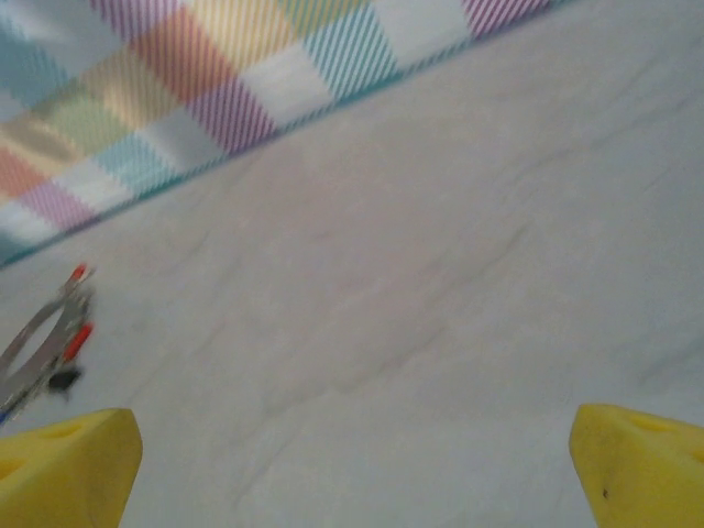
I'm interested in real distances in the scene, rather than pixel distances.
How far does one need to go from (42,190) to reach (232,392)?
51.8cm

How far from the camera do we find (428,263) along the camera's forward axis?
0.343 metres

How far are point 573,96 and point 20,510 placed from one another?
0.424 m

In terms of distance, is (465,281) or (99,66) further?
(99,66)

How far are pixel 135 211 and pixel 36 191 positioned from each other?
17.6cm

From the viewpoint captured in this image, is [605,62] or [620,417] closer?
[620,417]

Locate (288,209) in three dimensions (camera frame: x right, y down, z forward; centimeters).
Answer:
(-6.2, -6.0, 46.1)

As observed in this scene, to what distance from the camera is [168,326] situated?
451 mm

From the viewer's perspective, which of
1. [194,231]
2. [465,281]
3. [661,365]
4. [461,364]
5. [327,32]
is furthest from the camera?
[194,231]

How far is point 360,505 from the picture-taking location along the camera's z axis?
271mm

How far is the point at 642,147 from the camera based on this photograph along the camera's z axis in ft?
1.015

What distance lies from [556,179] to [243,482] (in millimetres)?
327

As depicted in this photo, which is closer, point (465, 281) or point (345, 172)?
point (465, 281)

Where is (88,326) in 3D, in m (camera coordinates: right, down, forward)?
(-0.314, 0.074, 0.521)

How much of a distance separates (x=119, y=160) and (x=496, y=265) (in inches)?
21.50

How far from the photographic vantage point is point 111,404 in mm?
430

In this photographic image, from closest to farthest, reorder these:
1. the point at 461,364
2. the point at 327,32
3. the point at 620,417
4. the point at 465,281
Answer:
the point at 620,417 < the point at 461,364 < the point at 465,281 < the point at 327,32

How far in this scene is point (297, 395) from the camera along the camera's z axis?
0.335 m

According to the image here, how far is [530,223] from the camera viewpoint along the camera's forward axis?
319mm

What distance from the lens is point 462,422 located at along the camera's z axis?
10.59 inches

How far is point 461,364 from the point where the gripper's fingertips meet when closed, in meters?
0.212

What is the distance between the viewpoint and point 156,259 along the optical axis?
0.532 metres

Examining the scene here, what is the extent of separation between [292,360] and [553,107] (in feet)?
1.010

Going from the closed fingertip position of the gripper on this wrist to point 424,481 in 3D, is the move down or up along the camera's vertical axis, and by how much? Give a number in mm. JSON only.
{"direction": "down", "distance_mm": 96}

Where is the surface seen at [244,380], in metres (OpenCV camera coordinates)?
(-0.087, 0.097, 0.367)

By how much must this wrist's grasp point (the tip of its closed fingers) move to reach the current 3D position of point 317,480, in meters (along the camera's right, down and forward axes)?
(-0.022, 0.111, 0.200)

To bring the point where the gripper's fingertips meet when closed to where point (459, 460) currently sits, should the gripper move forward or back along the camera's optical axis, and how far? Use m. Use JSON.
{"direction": "forward", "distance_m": 0.166}
